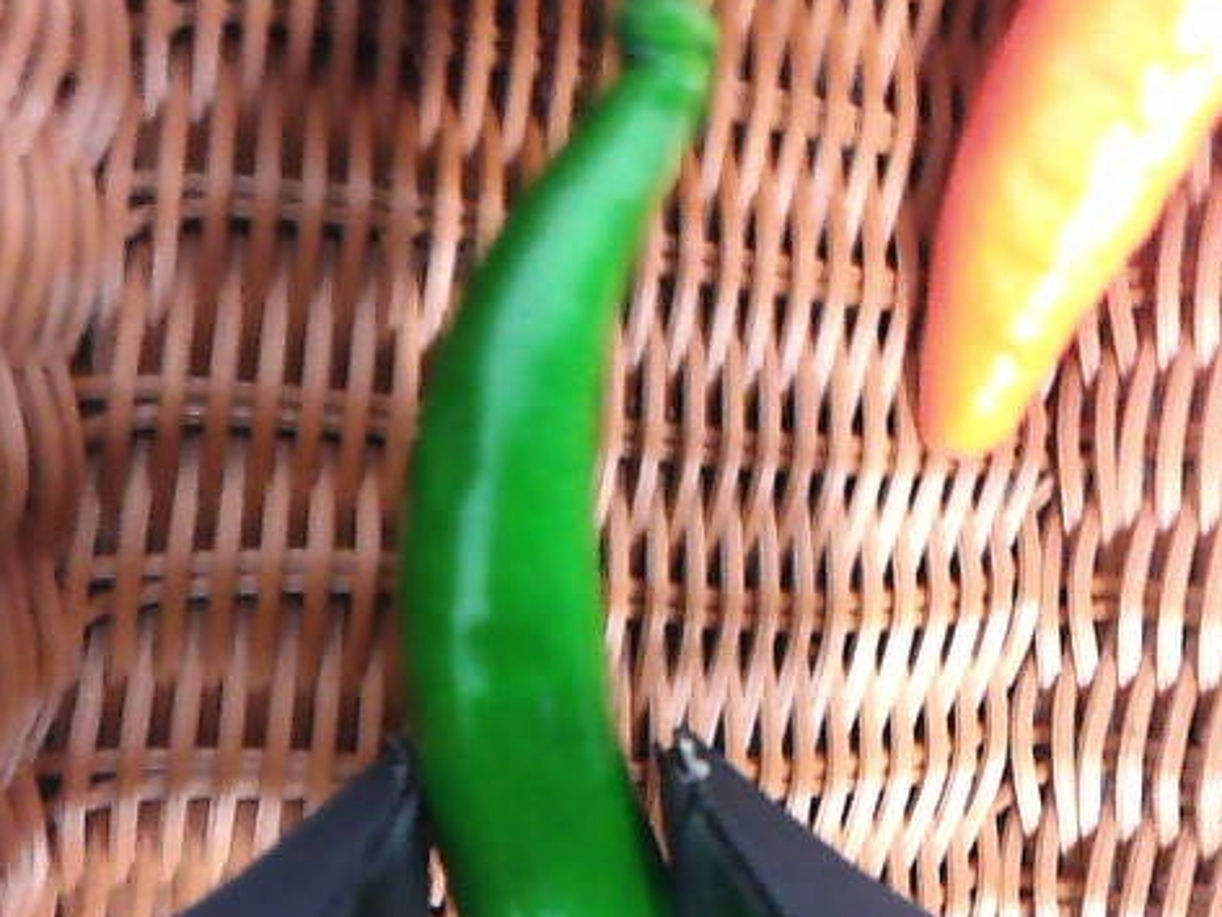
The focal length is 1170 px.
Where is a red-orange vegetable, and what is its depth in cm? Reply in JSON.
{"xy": [1088, 130], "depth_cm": 14.1}
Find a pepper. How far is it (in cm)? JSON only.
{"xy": [532, 687], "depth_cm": 11.0}
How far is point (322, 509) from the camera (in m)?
0.137
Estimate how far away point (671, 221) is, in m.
0.151
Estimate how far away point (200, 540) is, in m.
0.134
